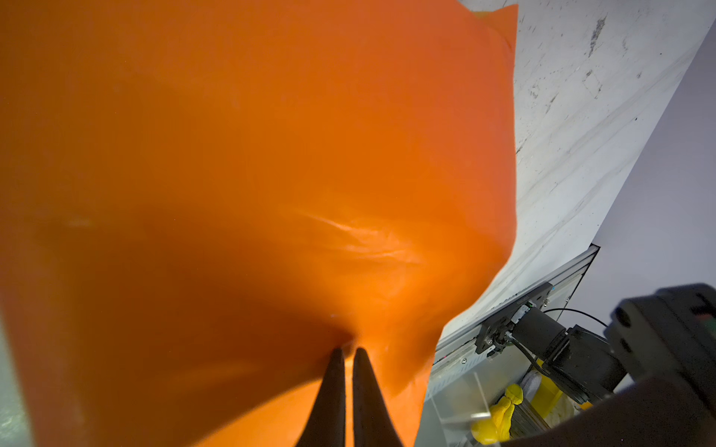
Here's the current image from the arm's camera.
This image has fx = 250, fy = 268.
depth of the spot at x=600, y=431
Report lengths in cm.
approx. 8.6 centimeters
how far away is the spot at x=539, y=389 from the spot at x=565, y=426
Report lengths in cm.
approx. 85.0 centimeters
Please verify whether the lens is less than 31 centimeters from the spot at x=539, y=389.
nope
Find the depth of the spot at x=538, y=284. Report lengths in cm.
approx. 45.5 centimeters
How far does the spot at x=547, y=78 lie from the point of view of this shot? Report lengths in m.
approx. 0.214 meters
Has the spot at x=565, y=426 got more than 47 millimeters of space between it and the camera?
yep
